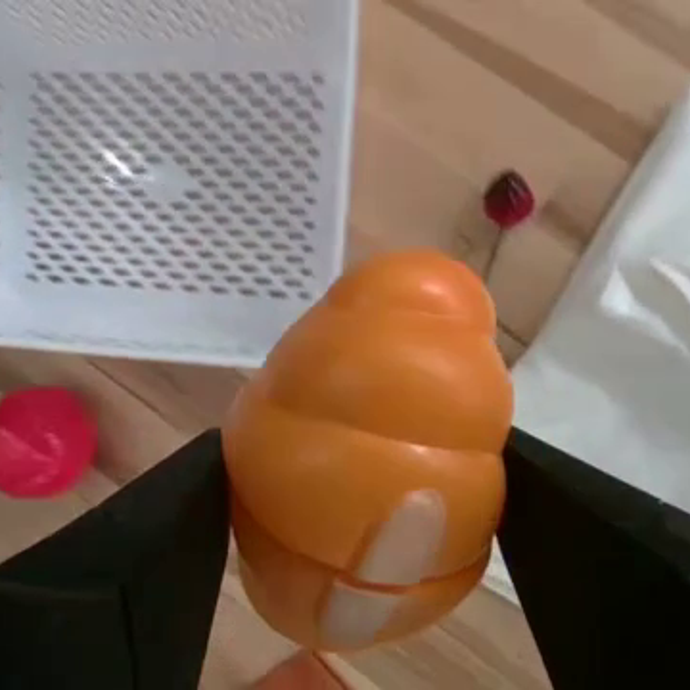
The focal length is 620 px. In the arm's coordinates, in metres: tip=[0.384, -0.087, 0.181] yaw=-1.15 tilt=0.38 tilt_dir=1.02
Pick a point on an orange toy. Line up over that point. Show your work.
Orange toy: at (370, 472)
Going straight down, the gripper lands at: (369, 451)
Offset right in the picture ≈ 0.004 m
Offset up in the picture ≈ 0.004 m
Picture right, in the arm's axes = (cos(yaw), sin(yaw)) = (cos(-1.15), sin(-1.15)) = (0.408, -0.913)
Picture up, in the arm's axes = (-sin(yaw), cos(yaw)) = (0.913, 0.408)
Move = offset right * picture right + offset up * picture up = 0.004 * (0.408, -0.913) + 0.004 * (0.913, 0.408) = (0.005, -0.002) m
New position = tip + move = (0.384, -0.087) + (0.005, -0.002) = (0.389, -0.089) m
Length of the move = sqrt(0.005^2 + (-0.002)^2) = 0.005 m
Lined up to begin with (within 0.02 m)? 0.005 < 0.02, so yes
